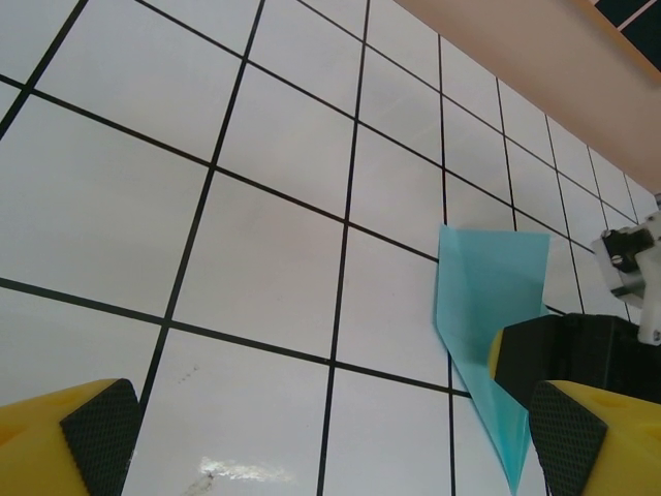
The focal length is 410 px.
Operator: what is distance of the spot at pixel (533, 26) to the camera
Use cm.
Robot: 47.9 centimetres
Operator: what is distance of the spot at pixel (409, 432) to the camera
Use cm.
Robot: 26.0 centimetres
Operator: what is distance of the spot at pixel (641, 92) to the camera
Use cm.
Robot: 54.3 centimetres
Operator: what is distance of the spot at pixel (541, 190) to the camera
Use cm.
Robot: 47.4 centimetres
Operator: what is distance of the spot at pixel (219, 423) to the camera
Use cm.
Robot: 20.3 centimetres
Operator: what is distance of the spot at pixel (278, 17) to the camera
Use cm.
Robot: 33.3 centimetres
